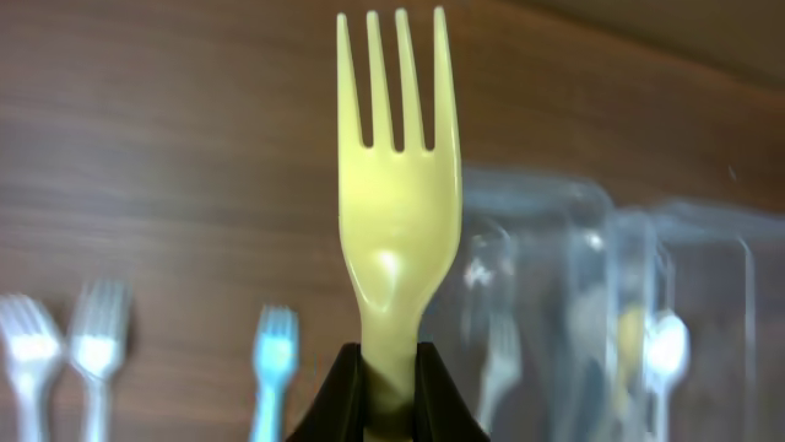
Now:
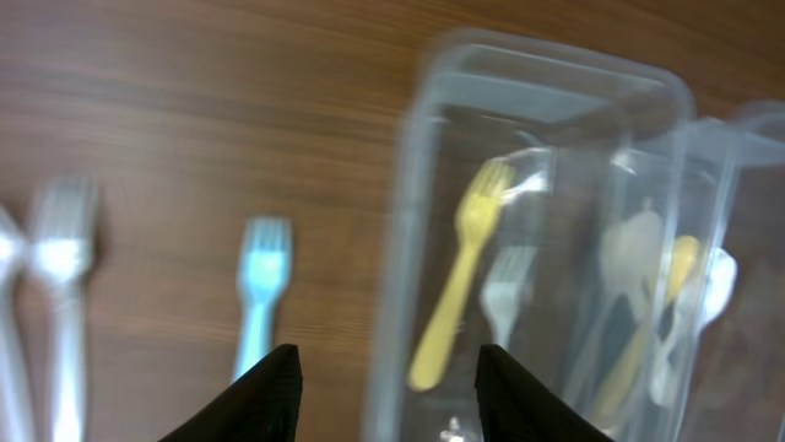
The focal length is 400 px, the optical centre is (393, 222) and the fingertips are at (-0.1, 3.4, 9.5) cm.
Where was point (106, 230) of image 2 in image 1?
[136, 325]
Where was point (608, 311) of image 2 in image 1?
[582, 374]
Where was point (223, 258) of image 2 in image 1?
[237, 345]
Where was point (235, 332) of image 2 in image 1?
[249, 415]
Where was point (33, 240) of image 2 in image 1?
[72, 342]
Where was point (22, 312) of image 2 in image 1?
[55, 409]
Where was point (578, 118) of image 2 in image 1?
[533, 213]
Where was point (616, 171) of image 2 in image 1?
[568, 253]
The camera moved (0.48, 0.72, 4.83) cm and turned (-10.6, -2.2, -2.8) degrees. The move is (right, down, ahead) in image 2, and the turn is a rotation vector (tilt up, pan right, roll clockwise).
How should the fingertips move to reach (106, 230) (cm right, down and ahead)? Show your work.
Same point in image 1: (136, 325)
Lens distortion: small
With the camera's turn undone = (136, 325) rotated by (10.6, 2.2, 2.8) degrees = (161, 236)
Disparity in x = 161 - 106 = 55 px
Pixels from centre = 161 - 393 = -232 px
Depth = (focal length × move right - pixels from centre × move ahead) / disparity = (400 × 0.48 - (-232) × 4.83) / 55 = (192 - (-1120.56)) / 55 = 1312.56 / 55 = 23.9 cm
Right of the camera ≈ -17.5 cm
Down from the camera ≈ 0.5 cm
Offset = (right, down, depth) - fingertips = (-17.5, 0.5, 23.9) - (-0.1, 3.4, 9.5) = (-17.4, -2.9, 14.4) cm
Between the fingers? no
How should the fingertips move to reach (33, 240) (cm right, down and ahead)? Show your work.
Same point in image 1: (72, 342)
Lens distortion: small
With the camera's turn undone = (72, 342) rotated by (10.6, 2.2, 2.8) degrees = (103, 248)
Disparity in x = 103 - 33 = 70 px
Pixels from centre = 103 - 393 = -290 px
Depth = (focal length × move right - pixels from centre × move ahead) / disparity = (400 × 0.48 - (-290) × 4.83) / 70 = (192 - (-1400.7)) / 70 = 1592.7 / 70 = 22.8 cm
Right of the camera ≈ -20.9 cm
Down from the camera ≈ 1.0 cm
Offset = (right, down, depth) - fingertips = (-20.9, 1.0, 22.8) - (-0.1, 3.4, 9.5) = (-20.8, -2.4, 13.3) cm
Between the fingers? no
